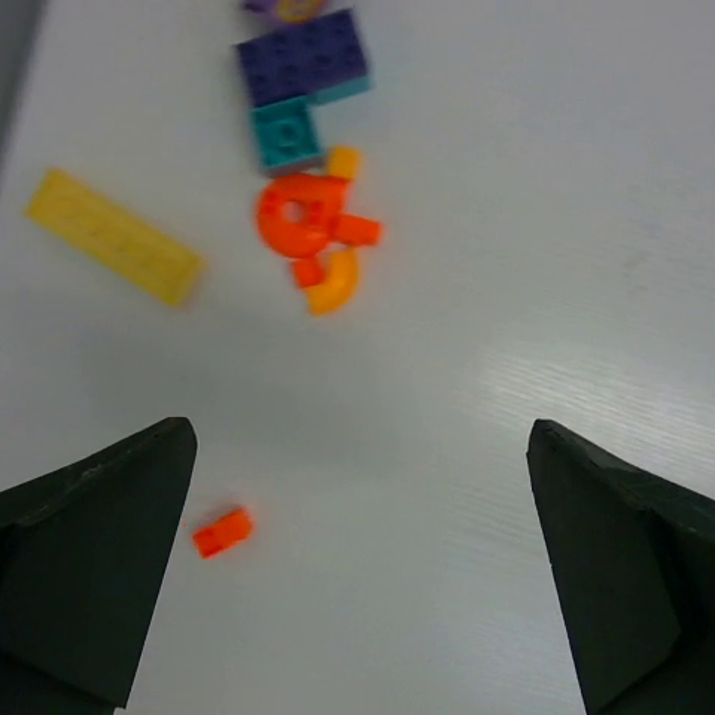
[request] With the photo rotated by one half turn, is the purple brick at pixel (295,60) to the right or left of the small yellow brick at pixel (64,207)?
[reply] Left.
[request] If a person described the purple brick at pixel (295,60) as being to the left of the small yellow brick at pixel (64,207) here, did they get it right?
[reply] No.
